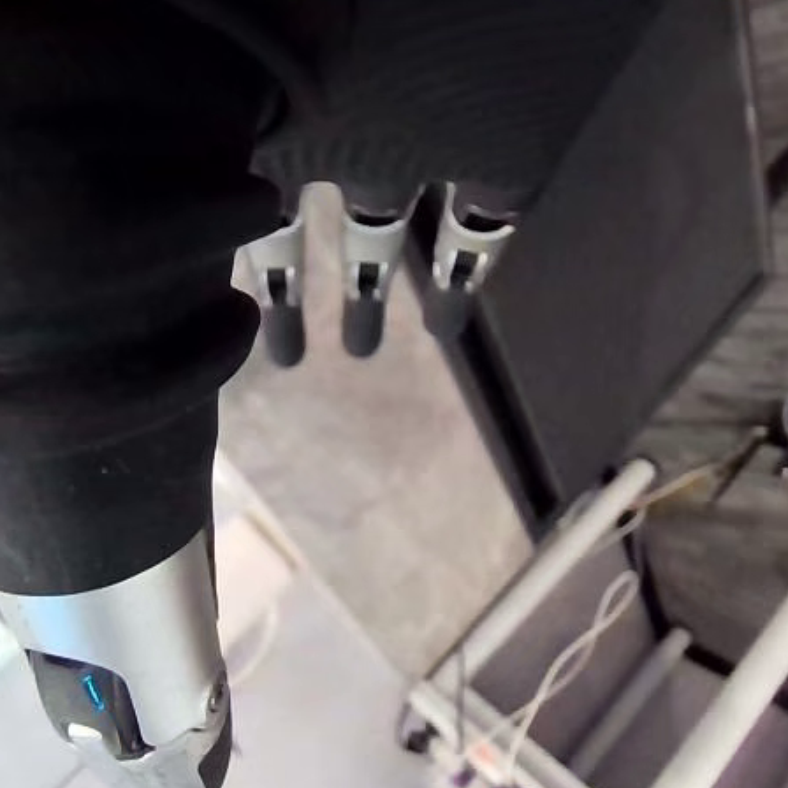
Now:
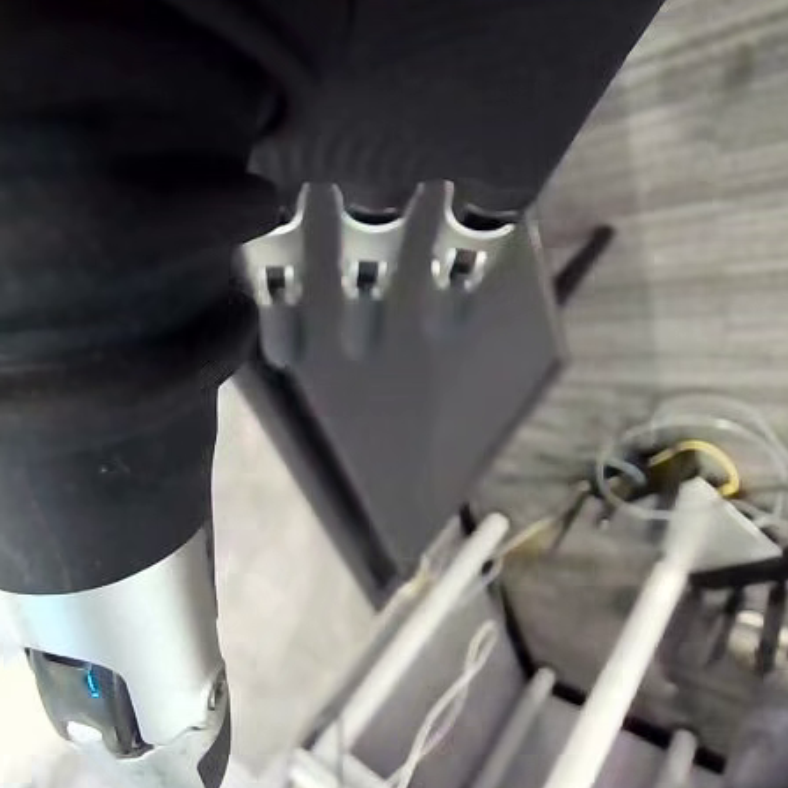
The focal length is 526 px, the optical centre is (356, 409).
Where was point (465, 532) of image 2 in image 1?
[604, 478]
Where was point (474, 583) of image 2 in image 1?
[608, 533]
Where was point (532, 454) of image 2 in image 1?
[696, 394]
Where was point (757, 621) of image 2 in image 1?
out of view
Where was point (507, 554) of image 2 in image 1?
[652, 505]
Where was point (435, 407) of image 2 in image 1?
[617, 322]
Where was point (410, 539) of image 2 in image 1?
[578, 469]
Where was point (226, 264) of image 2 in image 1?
on the gripper
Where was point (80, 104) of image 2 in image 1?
on the gripper
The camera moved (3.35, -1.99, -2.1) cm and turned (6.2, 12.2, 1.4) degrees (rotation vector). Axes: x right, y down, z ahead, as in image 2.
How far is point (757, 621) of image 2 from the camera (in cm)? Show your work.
Match in image 1: out of view, so can't triangulate
Depth ≈ 91.2 cm
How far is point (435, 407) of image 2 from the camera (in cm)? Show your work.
Match in image 1: (617, 322)
Lens distortion: small
Corrected for the turn = (617, 322) rotated by (-6.2, -12.2, -1.4) degrees = (485, 380)
Disparity in x = 485 - 435 = 50 px
Pixels from centre = 485 - 356 = 129 px
Depth = (focal length · move right - pixels from centre · move ahead) / disparity = (526 · 3.35 - 129 · (-2.1)) / 50 = (1762.1 - (-270.9)) / 50 = 2033 / 50 = 40.7 cm
